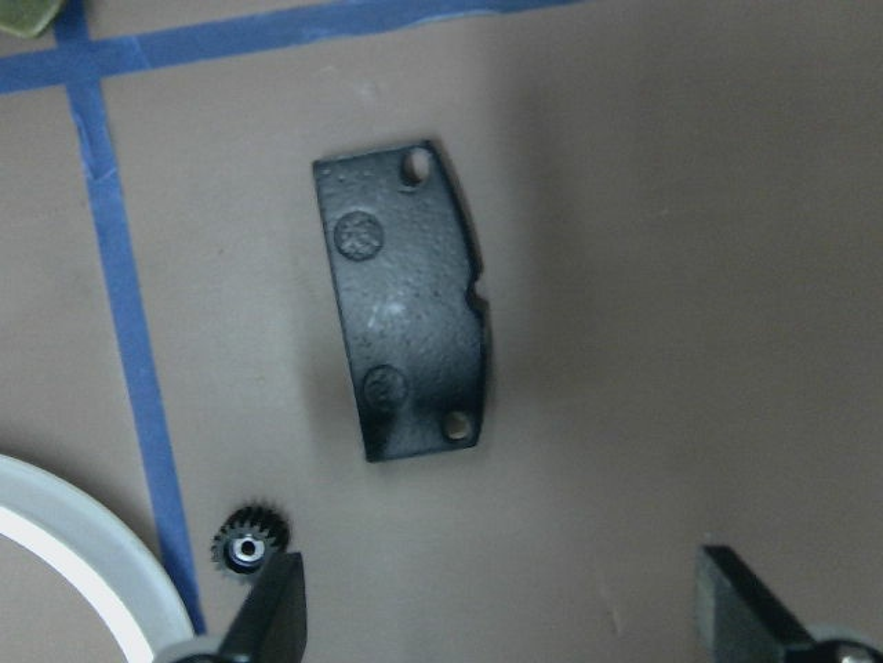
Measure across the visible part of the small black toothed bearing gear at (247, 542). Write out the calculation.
Actual size: about 2.5 cm
Edge pixels: (220, 570), (276, 513)
Size in the image = sqrt((276 - 220)^2 + (570 - 513)^2) = 80 px
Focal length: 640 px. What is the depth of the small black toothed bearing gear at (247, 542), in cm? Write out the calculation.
Distance from the camera = focal length * actual size / size in the image = 640 * 2.5 / 80 = 20.0 cm
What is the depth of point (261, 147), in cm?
18.6
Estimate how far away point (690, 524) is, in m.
0.203
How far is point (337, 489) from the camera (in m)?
0.204
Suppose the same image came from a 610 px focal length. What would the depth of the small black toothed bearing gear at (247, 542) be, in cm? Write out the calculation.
Distance from the camera = focal length * actual size / size in the image = 610 * 2.5 / 80 = 19.1 cm
